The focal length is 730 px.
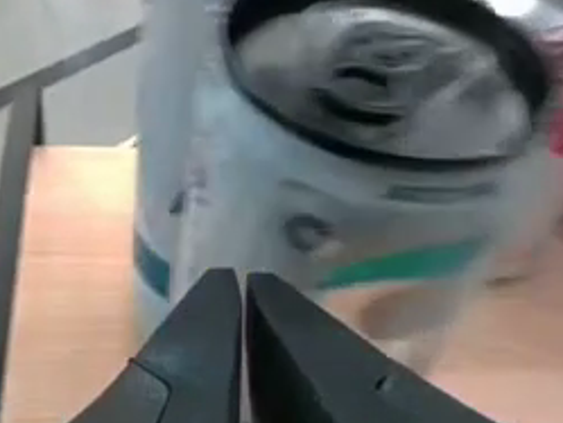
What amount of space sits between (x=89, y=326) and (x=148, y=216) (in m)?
0.065

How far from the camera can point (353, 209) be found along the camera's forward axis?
0.122 metres

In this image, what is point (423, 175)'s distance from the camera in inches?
4.64

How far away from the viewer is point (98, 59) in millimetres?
1979

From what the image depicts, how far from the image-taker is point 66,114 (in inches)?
70.82

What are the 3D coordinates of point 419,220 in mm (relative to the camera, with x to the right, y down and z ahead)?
(22, 1, 124)

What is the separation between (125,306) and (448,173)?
0.170 meters

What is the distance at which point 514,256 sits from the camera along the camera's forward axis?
0.288m

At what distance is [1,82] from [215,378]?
1950 millimetres

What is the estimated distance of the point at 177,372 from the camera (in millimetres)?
72

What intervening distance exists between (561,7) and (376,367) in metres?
0.179

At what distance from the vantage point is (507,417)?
261mm

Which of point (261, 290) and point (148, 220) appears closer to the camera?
point (261, 290)

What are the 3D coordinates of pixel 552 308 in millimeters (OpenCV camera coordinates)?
(102, 37, 298)

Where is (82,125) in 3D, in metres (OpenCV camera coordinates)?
(-0.500, -0.215, 1.781)

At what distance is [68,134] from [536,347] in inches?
63.44

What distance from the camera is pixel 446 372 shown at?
0.884ft

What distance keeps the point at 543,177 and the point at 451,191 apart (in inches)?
5.89

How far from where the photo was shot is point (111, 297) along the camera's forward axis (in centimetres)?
26.3
